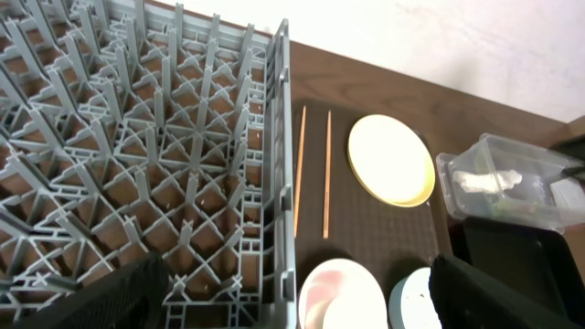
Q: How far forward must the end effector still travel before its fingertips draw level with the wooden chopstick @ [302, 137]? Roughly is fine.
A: Around 40 cm forward.
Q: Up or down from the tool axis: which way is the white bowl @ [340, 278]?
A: To aim directly at the white bowl @ [340, 278], the end effector must shift, in its own frame, down.
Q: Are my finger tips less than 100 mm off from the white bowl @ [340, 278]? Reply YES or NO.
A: NO.
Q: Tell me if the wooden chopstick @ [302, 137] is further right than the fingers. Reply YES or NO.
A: YES.
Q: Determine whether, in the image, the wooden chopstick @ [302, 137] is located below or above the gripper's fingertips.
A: The wooden chopstick @ [302, 137] appears above the gripper's fingertips in the image.
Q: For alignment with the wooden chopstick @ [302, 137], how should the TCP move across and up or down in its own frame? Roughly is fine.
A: It's 1 cm right and 11 cm down in the gripper's frame.
